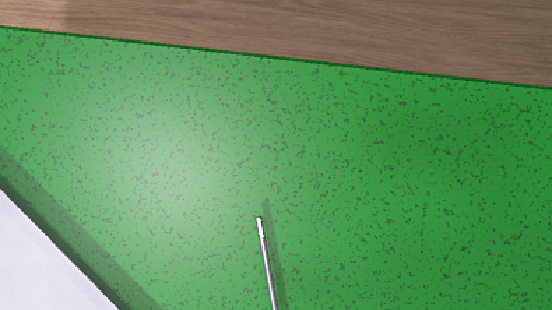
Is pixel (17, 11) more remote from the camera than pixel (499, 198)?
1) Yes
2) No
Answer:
1)
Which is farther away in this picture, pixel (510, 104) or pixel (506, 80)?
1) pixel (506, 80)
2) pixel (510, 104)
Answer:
1)
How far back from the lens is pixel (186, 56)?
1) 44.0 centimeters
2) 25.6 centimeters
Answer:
2)
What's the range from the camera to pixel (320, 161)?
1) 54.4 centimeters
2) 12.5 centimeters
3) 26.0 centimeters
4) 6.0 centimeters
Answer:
3)
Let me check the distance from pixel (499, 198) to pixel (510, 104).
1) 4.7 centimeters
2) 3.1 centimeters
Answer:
1)
